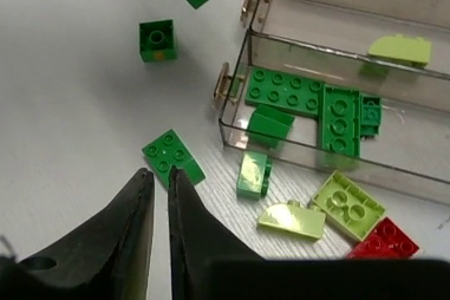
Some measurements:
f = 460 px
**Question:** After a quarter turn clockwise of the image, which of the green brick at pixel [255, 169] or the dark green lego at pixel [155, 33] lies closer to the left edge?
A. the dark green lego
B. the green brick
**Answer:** B.

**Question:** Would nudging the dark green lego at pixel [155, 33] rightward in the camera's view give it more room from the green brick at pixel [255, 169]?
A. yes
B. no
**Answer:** B.

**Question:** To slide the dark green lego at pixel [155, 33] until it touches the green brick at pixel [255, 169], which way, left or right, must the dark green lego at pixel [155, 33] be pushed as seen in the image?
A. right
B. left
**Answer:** A.

